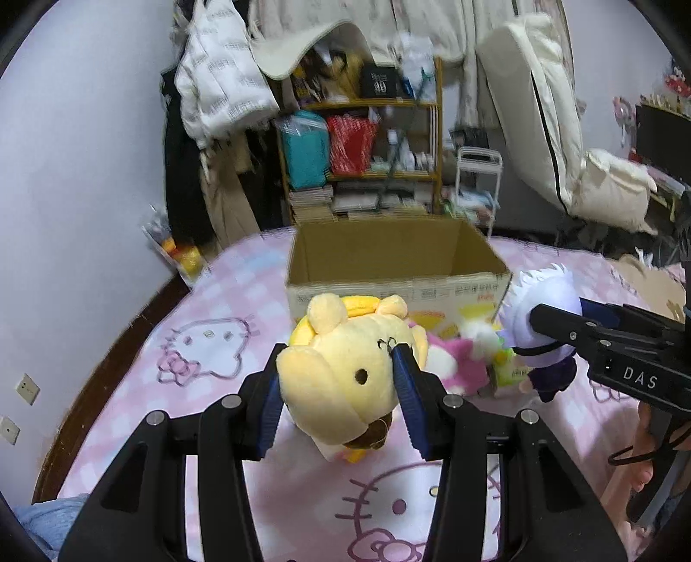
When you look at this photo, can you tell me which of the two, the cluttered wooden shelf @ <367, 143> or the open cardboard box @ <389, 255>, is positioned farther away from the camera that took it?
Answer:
cluttered wooden shelf
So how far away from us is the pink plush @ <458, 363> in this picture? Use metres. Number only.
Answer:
0.247
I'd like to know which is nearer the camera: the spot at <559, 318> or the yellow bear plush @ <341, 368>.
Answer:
yellow bear plush @ <341, 368>
